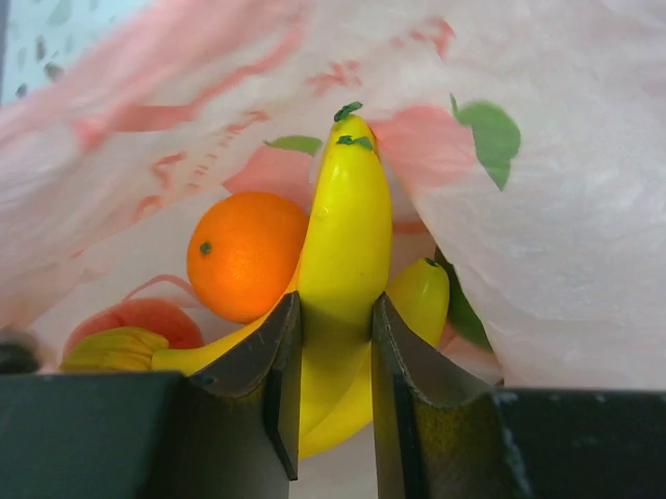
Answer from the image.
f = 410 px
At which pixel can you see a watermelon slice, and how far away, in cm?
No watermelon slice in view, so I can't say.
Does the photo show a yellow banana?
yes
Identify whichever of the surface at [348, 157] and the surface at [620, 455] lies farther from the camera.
the surface at [348, 157]
